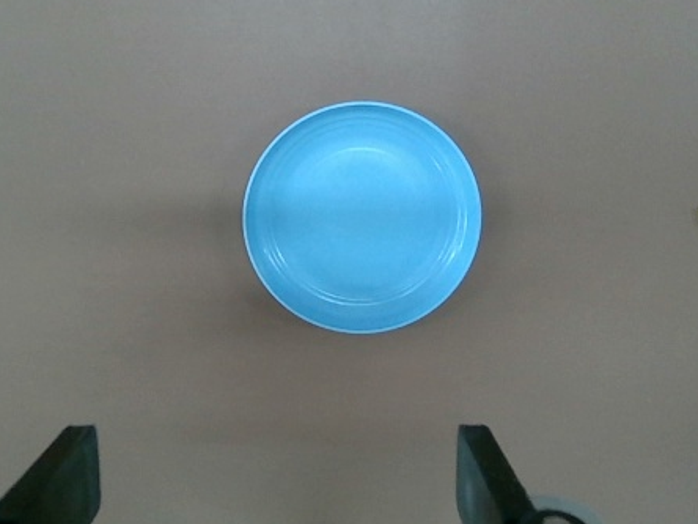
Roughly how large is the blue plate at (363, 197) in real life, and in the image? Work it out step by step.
True size ≈ 19.5 cm
Edge pixels: (279, 299), (445, 134)
Apparent size = √((445 - 279)² + (299 - 134)²) = 234 px
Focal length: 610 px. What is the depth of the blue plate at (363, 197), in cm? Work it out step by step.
Distance = focal length × true size / apparent size = 610 × 19.5 / 234 = 50.8 cm
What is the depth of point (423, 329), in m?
0.548
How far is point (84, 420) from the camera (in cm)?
57.2
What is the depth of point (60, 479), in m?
0.128
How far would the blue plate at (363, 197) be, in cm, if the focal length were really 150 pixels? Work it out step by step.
Distance = focal length × true size / apparent size = 150 × 19.5 / 234 = 12.5 cm
